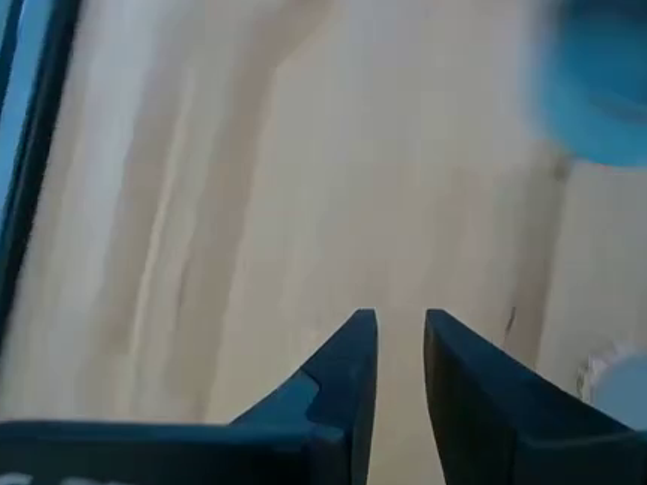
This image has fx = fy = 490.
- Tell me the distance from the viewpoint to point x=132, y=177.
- 48.9 cm
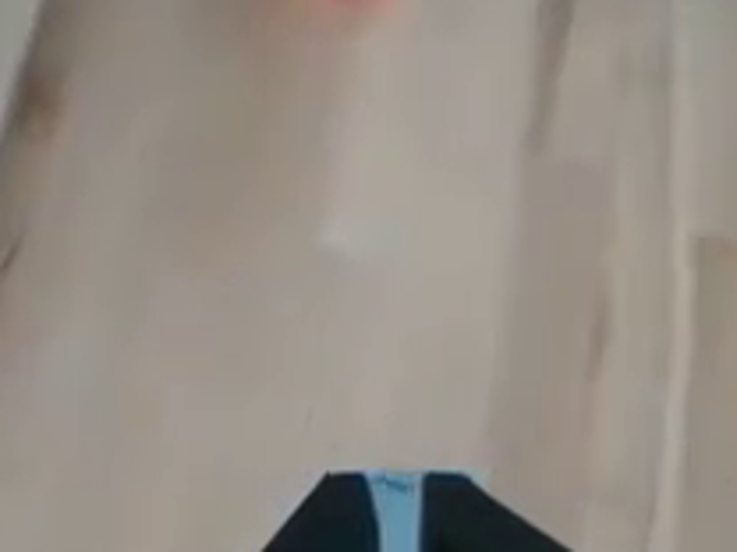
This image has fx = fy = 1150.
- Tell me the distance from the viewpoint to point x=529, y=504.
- 53.6 cm
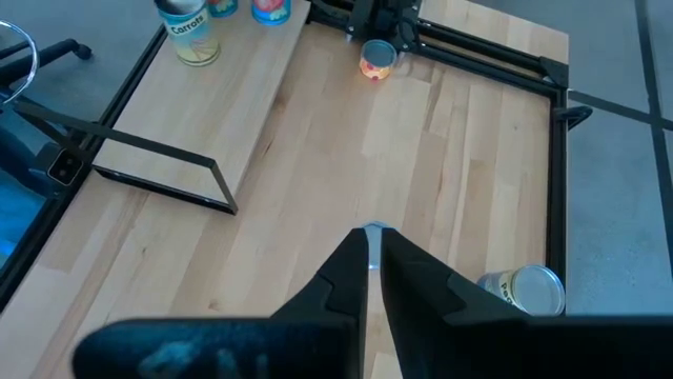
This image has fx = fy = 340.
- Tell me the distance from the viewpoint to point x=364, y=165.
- 56.6 cm
